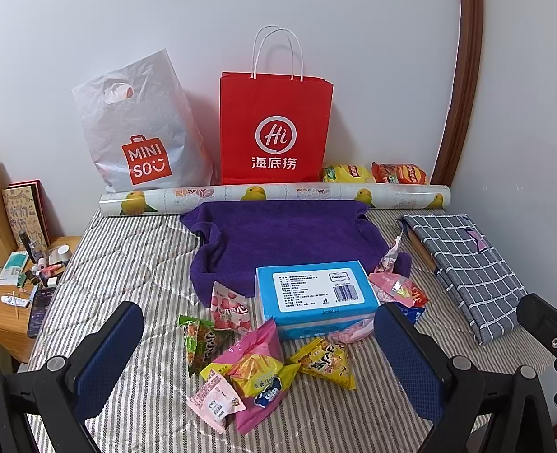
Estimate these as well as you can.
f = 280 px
- the purple towel @ <287, 236> camera range: 531 millimetres.
- distance camera to the pink packet @ <260, 367>: 255 millimetres.
- dist the yellow packet @ <327, 363> to the striped cloth-covered table @ <129, 254>: 379 millimetres.
